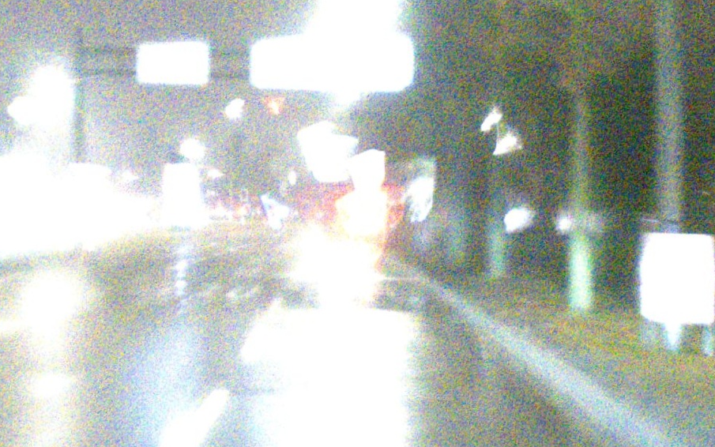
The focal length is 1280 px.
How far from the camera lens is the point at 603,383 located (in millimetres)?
10660

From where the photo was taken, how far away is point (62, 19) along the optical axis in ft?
136

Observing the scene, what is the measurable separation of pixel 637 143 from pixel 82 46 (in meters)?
25.5

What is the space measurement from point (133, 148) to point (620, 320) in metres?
27.7

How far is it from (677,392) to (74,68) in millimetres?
34902

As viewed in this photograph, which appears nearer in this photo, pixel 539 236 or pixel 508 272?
pixel 508 272

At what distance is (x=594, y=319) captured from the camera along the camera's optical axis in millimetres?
17503

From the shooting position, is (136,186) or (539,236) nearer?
(136,186)

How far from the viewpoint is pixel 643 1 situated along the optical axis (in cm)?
1756

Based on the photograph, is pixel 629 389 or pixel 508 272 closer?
pixel 629 389

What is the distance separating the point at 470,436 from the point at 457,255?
1149 inches

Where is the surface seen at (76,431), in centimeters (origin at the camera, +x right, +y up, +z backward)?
(-189, -133, -863)

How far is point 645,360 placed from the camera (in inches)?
475

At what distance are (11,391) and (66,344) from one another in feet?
11.7

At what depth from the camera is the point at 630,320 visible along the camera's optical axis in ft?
57.0

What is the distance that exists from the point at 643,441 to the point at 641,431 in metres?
0.11

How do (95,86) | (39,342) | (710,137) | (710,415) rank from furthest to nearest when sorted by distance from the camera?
1. (710,137)
2. (95,86)
3. (39,342)
4. (710,415)

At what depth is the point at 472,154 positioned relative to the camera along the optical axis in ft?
141

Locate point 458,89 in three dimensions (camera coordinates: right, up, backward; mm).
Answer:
(3038, 3833, -38069)

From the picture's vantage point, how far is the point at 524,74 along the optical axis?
87.4 feet

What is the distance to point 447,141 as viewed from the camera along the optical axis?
1687 inches

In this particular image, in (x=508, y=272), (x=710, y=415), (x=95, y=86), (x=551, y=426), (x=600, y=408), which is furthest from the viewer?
(x=95, y=86)

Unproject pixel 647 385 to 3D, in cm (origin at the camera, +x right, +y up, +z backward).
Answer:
(233, -124, -1024)
